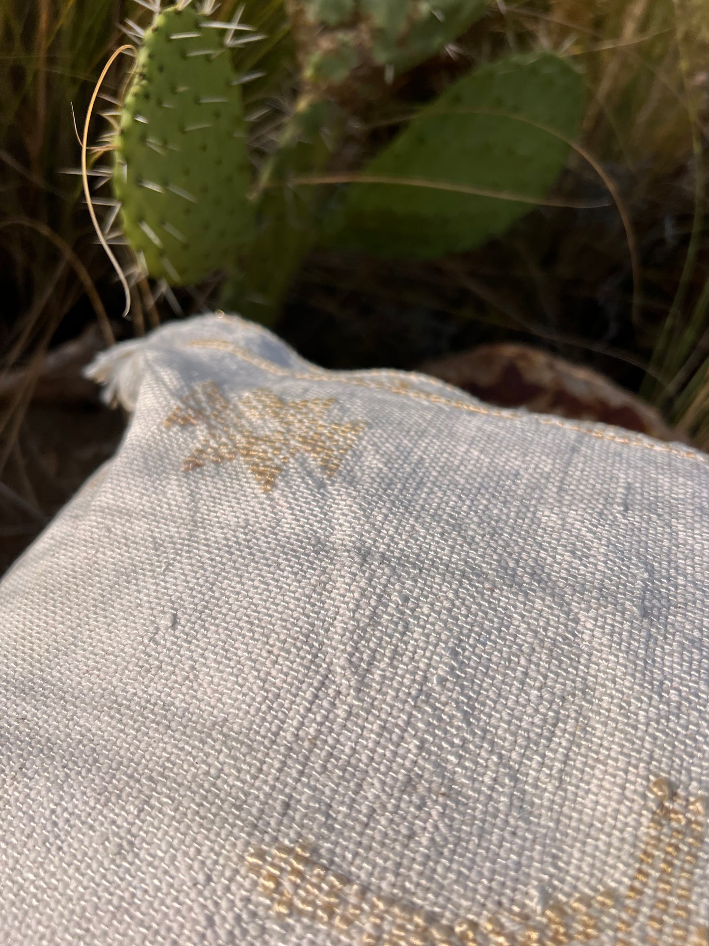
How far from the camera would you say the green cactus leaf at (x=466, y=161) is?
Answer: 41.6 cm from the camera.
